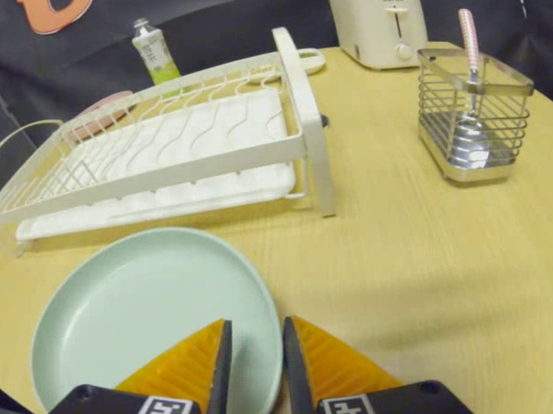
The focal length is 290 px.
The dish rack at pixel 178,146 and the point at 334,90 differ in depth, and the closer of them is the dish rack at pixel 178,146.
Comparing how far the point at 165,338 and the point at 189,253 are from the camera, the nearer is the point at 165,338.
The Euclidean distance from the point at 63,376 to the wooden table at pixel 440,282 measures 28 centimetres.
The wooden table at pixel 440,282 sits 15 centimetres from the camera.
distance from the dish rack at pixel 178,146 to the point at 216,137 is roughly 5 centimetres
